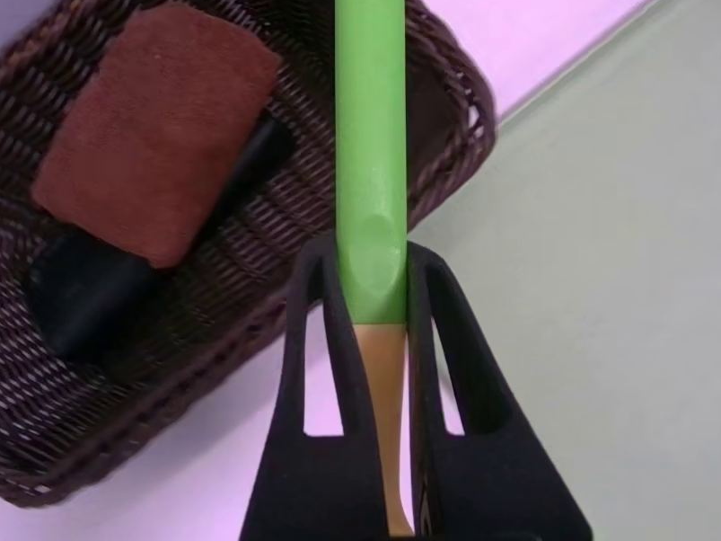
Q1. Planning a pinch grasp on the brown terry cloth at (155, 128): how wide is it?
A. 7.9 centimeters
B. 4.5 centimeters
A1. A.

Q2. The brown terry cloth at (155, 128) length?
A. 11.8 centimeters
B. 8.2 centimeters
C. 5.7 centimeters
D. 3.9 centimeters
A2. A.

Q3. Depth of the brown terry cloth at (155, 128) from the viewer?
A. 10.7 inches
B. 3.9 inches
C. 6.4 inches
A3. A.

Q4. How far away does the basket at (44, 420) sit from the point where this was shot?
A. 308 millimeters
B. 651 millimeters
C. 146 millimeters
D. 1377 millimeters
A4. A.

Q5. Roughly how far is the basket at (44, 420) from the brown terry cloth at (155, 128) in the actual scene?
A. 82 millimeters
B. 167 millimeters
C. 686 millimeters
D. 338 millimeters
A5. B.

